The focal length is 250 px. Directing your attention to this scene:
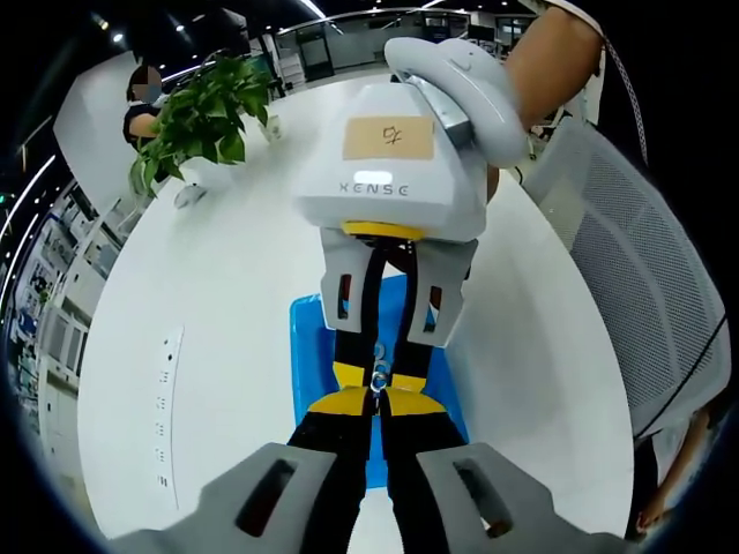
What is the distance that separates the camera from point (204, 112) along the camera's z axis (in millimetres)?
295

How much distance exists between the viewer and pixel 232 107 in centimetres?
34.5

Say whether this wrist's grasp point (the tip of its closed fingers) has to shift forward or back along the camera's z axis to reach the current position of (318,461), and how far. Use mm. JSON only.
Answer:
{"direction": "back", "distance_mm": 64}

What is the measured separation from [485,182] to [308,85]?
19.054 feet

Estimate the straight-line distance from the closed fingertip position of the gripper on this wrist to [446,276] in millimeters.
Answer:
70

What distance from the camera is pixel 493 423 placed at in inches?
6.80

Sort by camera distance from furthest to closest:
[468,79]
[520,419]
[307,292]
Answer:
1. [307,292]
2. [520,419]
3. [468,79]

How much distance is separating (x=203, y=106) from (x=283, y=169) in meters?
0.246

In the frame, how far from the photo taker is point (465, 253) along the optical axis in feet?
0.400

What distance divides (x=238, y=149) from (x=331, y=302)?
1.528ft

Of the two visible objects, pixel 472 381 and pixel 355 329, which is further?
pixel 472 381

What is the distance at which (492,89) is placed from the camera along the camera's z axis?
5.1 cm

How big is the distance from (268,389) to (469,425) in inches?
7.96

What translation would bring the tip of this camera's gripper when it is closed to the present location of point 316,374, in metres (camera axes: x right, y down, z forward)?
(-0.058, 0.034, 0.101)

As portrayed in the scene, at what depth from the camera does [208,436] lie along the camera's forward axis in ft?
0.620

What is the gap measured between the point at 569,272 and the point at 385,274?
0.802 feet

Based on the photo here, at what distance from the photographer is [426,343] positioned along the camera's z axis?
13.2 cm

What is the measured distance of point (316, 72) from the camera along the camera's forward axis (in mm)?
4113

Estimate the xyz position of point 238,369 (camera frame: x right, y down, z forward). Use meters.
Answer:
(-0.158, 0.106, 0.237)

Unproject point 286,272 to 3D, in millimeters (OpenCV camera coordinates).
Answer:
(-115, -7, 308)

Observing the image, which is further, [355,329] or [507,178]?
[507,178]

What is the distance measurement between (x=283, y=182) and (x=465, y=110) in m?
0.470

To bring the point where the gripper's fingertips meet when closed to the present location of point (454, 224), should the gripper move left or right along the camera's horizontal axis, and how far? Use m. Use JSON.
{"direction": "right", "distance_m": 0.020}

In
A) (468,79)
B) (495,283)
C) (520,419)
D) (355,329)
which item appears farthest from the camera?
(495,283)

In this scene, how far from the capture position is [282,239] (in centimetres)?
34.8

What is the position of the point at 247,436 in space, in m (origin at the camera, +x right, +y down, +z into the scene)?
(-0.133, 0.167, 0.191)

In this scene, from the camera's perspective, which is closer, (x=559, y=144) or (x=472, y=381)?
(x=472, y=381)
